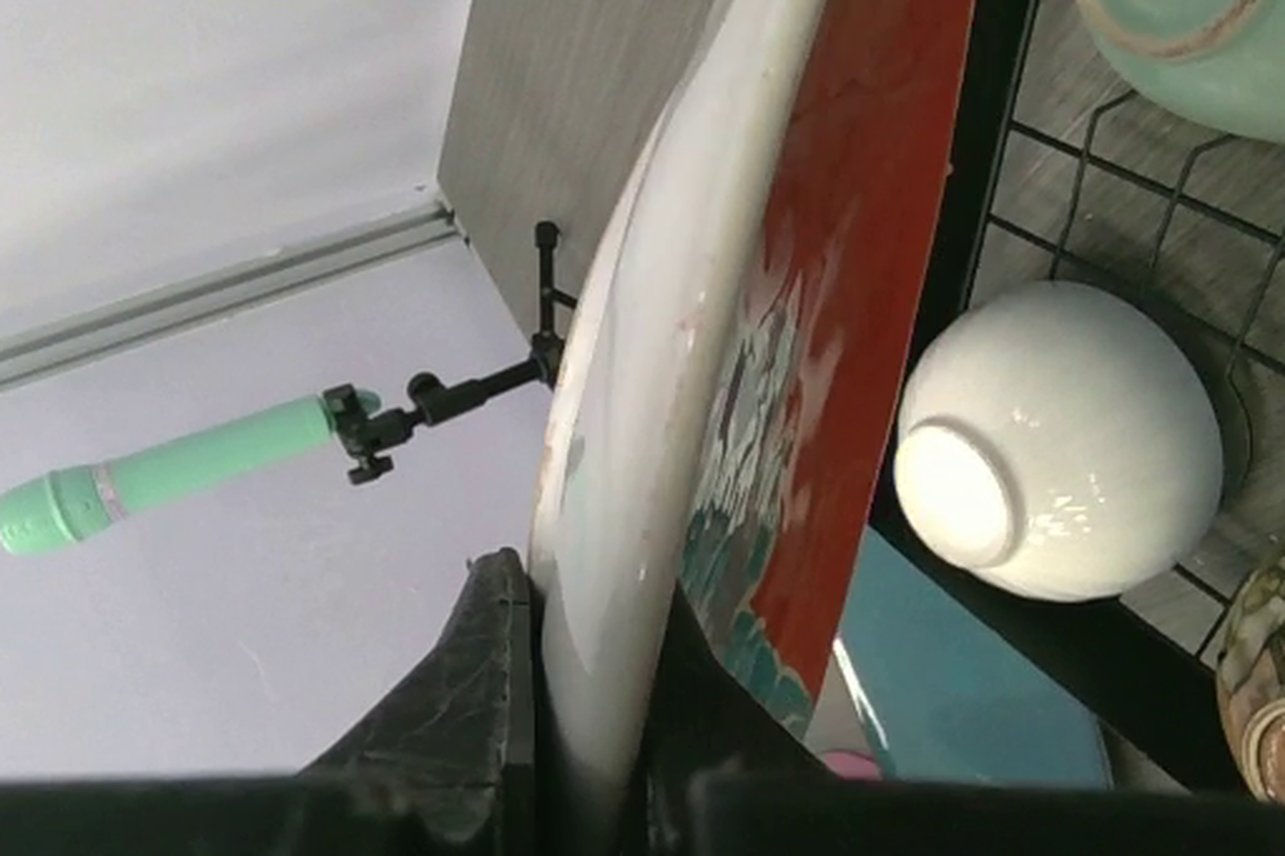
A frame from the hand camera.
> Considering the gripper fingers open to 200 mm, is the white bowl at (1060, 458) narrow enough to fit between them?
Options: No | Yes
Yes
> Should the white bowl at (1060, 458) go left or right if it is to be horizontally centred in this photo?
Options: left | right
left
